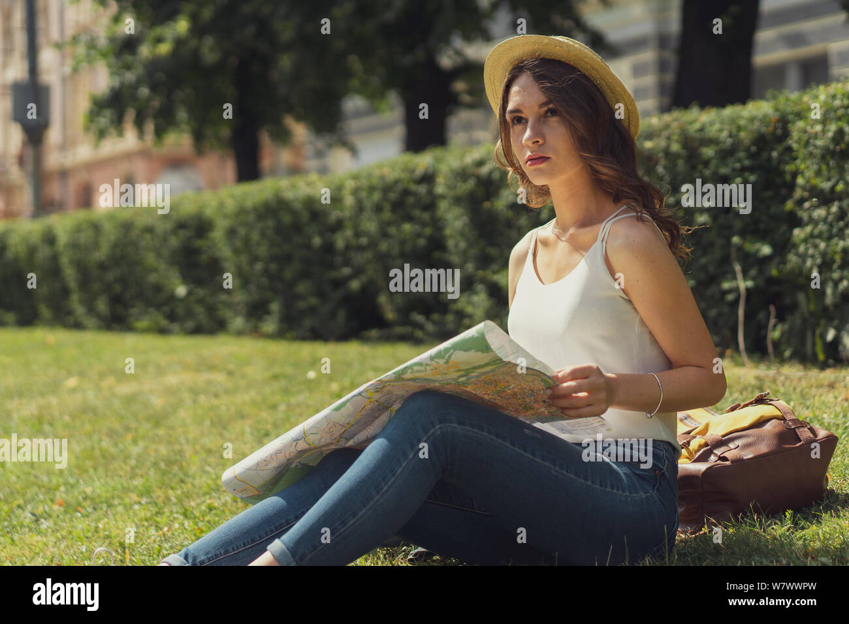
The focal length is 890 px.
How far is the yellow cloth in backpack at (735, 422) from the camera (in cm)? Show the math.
Edges: (678, 462), (782, 413)
True span ≈ 40.4 cm
Span in the image = √((782 − 678)² + (462 − 413)²) = 115 px
Distance = focal length × true span ÷ span in the image = 890 × 40.4 ÷ 115 = 312.7 cm
